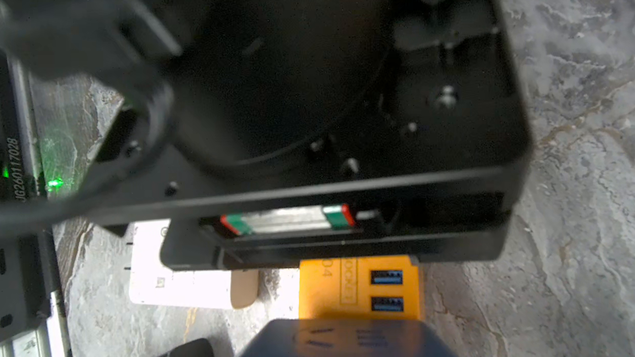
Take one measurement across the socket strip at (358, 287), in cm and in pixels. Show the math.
True span ≈ 4.6 cm
Endpoints: (299, 287), (421, 287)
Apparent span = 421 - 299 = 122 px
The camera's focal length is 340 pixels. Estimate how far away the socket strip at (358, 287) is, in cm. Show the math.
Depth = focal length * true span / apparent span = 340 * 4.6 / 122 = 12.8 cm
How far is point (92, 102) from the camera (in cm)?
22.6
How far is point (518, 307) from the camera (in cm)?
15.0
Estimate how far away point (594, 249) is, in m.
0.147
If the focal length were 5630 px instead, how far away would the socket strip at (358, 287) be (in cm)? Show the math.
Depth = focal length * true span / apparent span = 5630 * 4.6 / 122 = 212.3 cm
